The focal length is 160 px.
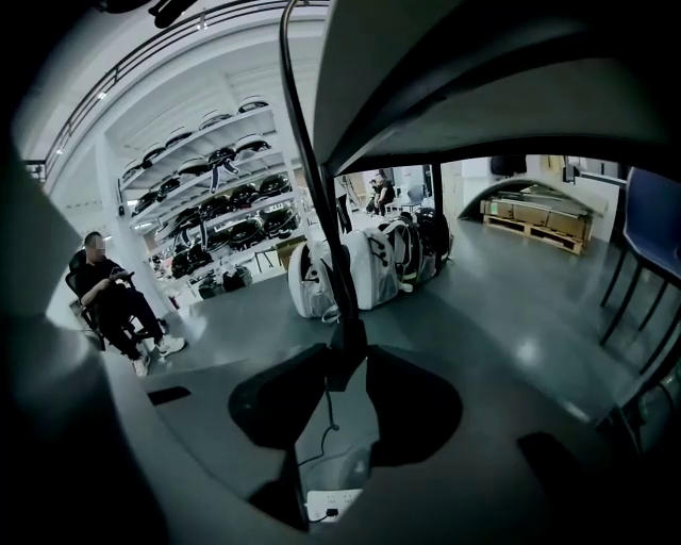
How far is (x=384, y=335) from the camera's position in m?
0.688

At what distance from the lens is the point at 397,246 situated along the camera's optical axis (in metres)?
0.802

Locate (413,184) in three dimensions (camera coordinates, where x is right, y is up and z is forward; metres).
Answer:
(1.893, 2.309, 4.062)

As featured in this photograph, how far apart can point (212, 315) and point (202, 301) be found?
53.6 cm

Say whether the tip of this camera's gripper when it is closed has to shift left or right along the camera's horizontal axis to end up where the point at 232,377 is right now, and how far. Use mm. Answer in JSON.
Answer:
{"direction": "left", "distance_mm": 547}

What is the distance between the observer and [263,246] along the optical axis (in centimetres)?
149.4

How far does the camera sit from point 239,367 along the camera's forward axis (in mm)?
648

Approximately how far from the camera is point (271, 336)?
2.702 ft

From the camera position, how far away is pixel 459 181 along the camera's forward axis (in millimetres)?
2414

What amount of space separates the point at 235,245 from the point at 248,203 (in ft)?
1.406

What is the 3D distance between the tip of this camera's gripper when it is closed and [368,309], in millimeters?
770

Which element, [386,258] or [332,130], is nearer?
[332,130]

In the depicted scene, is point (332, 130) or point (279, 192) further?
point (279, 192)

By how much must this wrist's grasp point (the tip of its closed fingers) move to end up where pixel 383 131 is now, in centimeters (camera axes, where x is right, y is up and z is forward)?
(5.4, 22.2, 5.7)

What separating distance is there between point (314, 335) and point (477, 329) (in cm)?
77.0

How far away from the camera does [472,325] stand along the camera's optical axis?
0.594 m

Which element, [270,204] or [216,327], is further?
[270,204]

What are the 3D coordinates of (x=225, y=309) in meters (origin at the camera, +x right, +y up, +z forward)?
(-1.076, -0.379, 1.211)

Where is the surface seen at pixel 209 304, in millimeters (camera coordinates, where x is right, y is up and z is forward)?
(-1411, -395, 1343)

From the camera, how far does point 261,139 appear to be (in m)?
1.137

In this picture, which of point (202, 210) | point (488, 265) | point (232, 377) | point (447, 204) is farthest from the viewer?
point (447, 204)

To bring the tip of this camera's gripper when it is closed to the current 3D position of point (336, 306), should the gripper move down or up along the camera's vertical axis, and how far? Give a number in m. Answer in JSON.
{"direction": "down", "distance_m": 0.146}

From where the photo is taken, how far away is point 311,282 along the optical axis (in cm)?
80.2

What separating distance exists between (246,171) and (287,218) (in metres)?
0.740

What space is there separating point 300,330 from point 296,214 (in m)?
1.338

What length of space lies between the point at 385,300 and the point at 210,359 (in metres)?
1.102

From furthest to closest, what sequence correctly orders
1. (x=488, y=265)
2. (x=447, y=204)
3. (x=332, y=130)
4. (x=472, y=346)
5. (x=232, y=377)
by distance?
(x=447, y=204) → (x=488, y=265) → (x=232, y=377) → (x=472, y=346) → (x=332, y=130)
